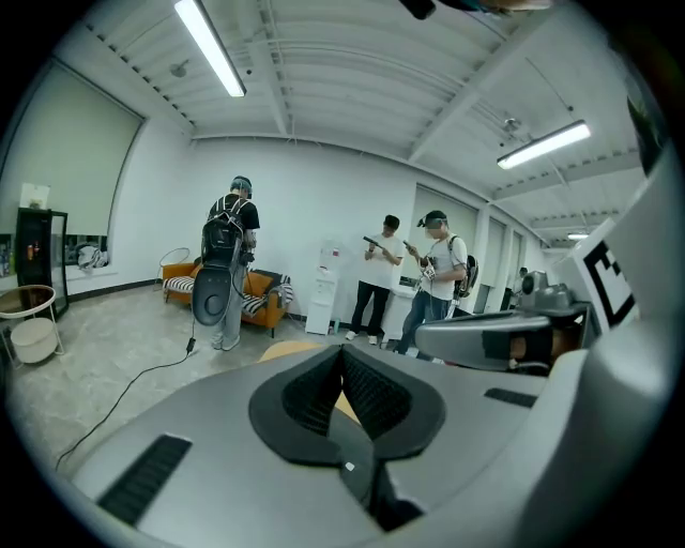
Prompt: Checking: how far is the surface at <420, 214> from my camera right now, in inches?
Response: 87.2 in

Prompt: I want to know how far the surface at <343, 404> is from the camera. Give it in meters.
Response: 0.530 m

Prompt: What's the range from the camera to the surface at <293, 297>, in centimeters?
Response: 209.4 cm

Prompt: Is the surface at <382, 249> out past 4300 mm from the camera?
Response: no

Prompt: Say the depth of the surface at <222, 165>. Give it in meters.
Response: 1.848 m

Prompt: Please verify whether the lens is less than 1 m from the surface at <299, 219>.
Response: no

